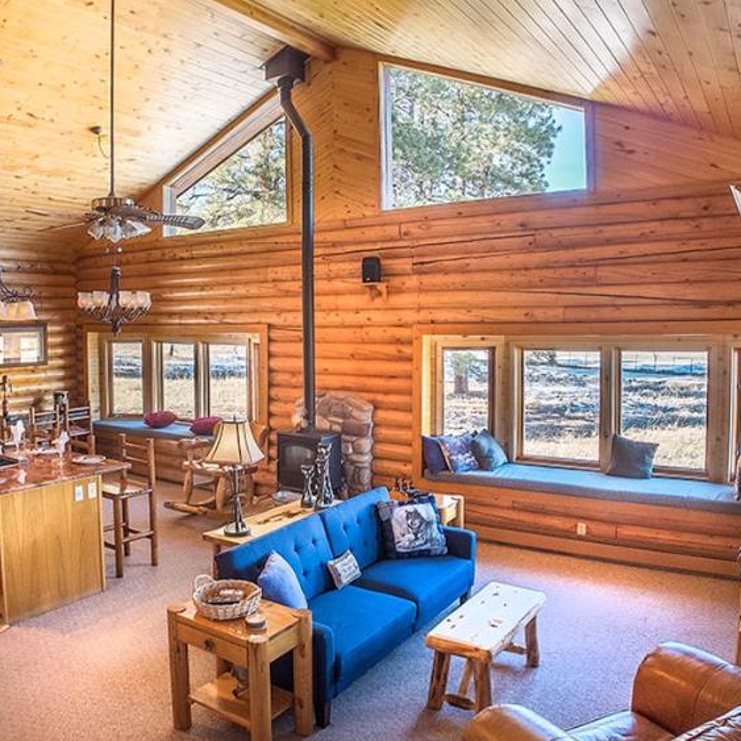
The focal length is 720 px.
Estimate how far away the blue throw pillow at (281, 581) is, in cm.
401.2
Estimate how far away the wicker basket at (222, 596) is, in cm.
374.6
